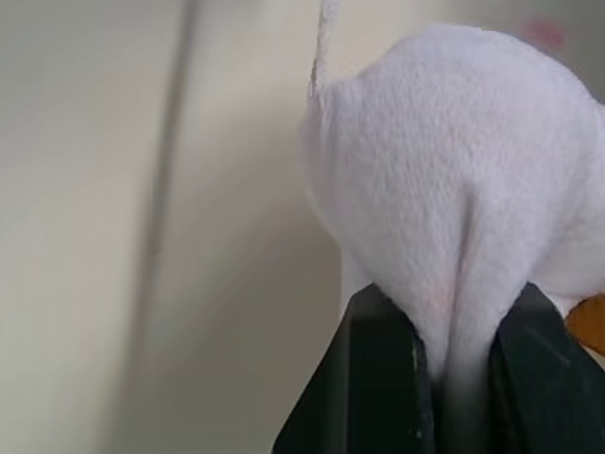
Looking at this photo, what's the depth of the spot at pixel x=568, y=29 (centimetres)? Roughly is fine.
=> 16
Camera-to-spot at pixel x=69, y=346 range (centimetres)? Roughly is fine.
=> 12
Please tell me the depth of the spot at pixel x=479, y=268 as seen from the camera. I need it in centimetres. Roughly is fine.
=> 7
